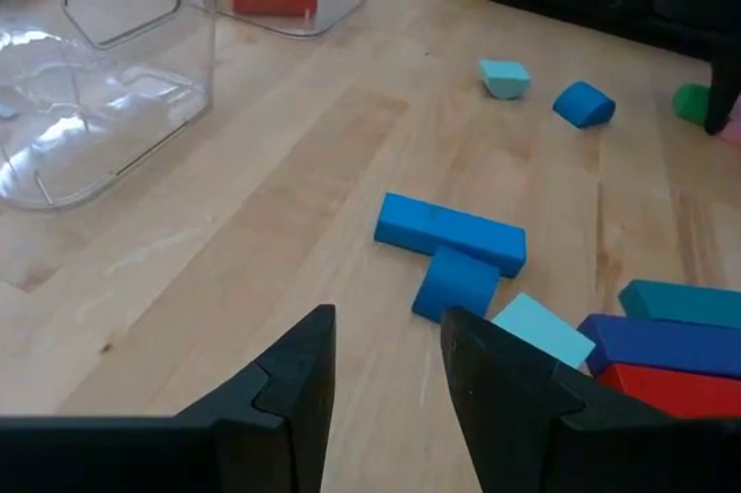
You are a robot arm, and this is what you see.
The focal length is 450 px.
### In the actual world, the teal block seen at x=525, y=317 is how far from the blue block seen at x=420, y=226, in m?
0.066

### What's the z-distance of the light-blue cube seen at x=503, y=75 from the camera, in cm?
34.6

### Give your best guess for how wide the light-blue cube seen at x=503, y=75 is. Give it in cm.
3.7

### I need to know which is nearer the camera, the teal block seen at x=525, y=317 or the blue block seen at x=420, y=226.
teal block

